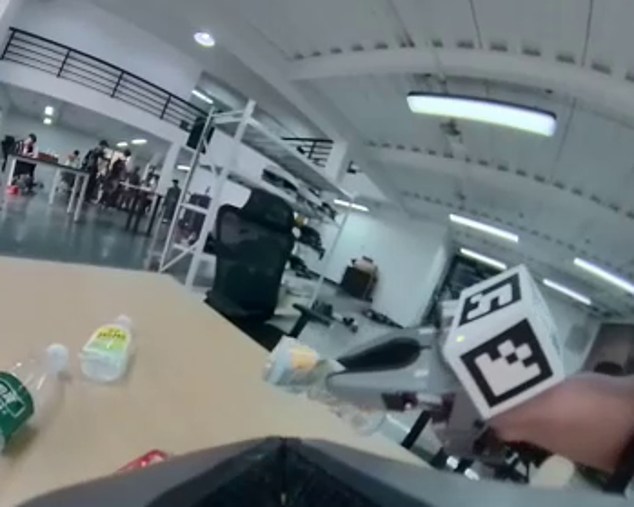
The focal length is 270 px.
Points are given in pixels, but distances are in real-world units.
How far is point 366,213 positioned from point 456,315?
18.809 ft

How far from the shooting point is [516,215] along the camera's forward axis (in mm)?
4095

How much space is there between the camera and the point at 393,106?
294.4 centimetres

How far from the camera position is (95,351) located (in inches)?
11.44

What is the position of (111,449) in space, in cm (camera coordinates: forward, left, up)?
(19.6, 22.3, -21.1)

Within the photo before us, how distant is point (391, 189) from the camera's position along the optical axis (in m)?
5.147

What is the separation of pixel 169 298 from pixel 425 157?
383.0cm

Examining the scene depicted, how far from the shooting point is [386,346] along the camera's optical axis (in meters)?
0.267

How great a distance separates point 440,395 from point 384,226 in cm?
563.8

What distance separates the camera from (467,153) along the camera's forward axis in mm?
3201

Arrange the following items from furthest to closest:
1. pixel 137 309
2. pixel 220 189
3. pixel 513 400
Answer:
pixel 220 189, pixel 137 309, pixel 513 400

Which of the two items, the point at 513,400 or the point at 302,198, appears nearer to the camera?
the point at 513,400

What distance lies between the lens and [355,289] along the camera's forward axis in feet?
18.232

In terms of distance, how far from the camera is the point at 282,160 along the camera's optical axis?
289.1 centimetres

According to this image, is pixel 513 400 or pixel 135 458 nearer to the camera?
pixel 513 400

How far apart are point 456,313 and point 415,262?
5.524 m

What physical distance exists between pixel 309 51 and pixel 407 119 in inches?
51.76

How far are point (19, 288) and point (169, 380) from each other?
430 millimetres

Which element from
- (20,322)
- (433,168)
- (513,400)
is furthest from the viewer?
(433,168)

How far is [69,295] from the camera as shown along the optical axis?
1.509 feet

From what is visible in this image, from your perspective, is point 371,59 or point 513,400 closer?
point 513,400

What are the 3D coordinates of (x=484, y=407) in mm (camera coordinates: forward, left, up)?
(167, -127, -106)

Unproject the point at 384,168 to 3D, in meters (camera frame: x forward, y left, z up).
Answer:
(4.757, -1.169, 1.486)
